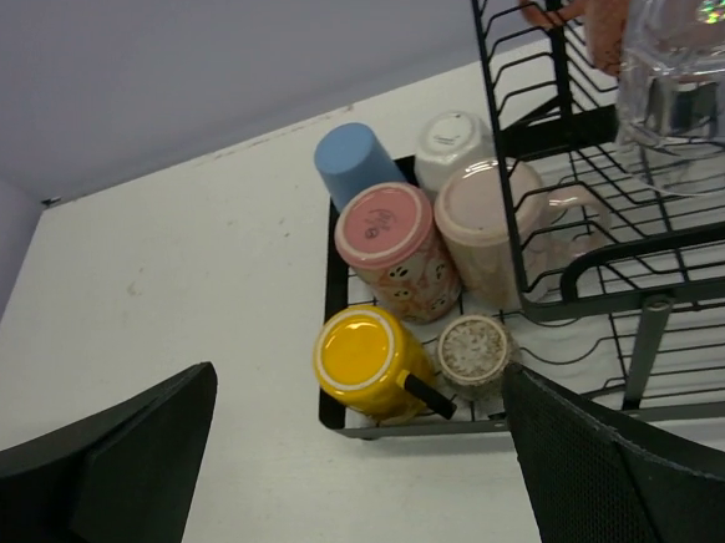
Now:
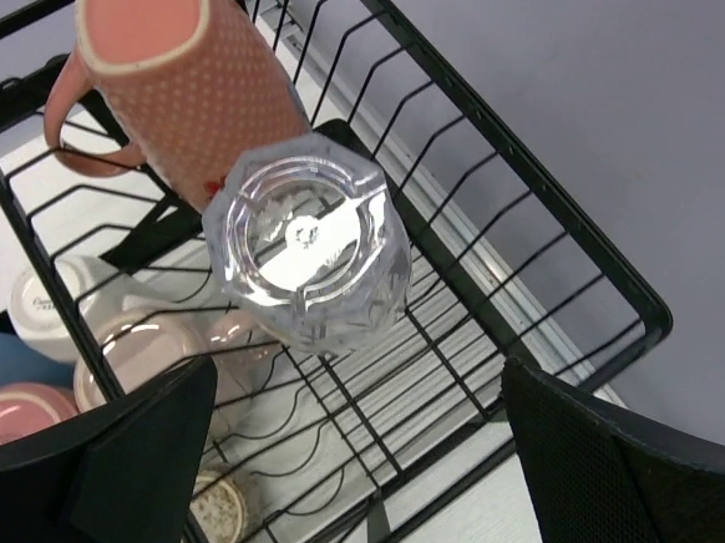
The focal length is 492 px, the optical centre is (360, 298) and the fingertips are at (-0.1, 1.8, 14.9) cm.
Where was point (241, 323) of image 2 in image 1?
[578, 195]
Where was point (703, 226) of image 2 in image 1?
out of view
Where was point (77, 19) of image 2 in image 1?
out of view
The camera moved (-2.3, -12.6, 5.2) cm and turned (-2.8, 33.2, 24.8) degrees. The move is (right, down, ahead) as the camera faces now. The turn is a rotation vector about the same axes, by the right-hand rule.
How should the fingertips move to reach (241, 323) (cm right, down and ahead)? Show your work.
Same point in image 1: (578, 195)
Lens distortion: small
With the camera's turn undone = (578, 195) rotated by (2.8, -33.2, -24.8) degrees = (223, 157)
Shift in y = 157 - 323 = -166 px
Pixels from centre = 157 - 298 = -141 px
Depth = (focal length * move down - pixels from centre * move ahead) / shift = (492 * (-12.6) - (-141) * 5.2) / (-166) = (-6199.2 - (-733.2)) / (-166) = -5466 / (-166) = 32.9 cm
Right of the camera = (x - centre x) * depth / focal length = (241 - 360) * 32.9 / 492 = -8.0 cm
Down from the camera = (y - centre y) * depth / focal length = (323 - 298) * 32.9 / 492 = 1.7 cm
Offset = (right, down, depth) - fingertips = (-8.0, 1.7, 32.9) - (-0.1, 1.8, 14.9) = (-7.9, -0.1, 18.0) cm
Between the fingers? no
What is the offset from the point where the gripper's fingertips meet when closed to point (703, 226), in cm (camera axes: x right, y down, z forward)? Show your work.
Same point in image 1: out of view, so can't triangulate
Estimated depth: about 27.9 cm
Right of the camera: about 19.8 cm
Down from the camera: about -4.1 cm
Offset = (right, down, depth) - fingertips = (19.8, -4.1, 27.9) - (-0.1, 1.8, 14.9) = (19.9, -5.9, 13.0) cm
Between the fingers? no
